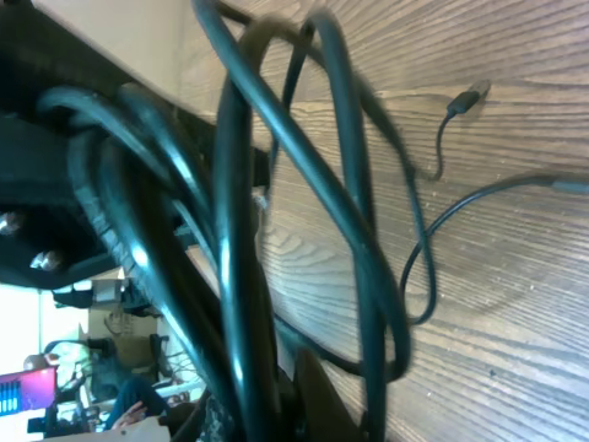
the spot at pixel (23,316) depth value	293.5 cm.
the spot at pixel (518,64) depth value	26.6 cm.
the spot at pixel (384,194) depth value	36.9 cm.
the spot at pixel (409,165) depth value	34.2 cm.
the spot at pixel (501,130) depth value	27.7 cm.
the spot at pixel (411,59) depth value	34.1 cm.
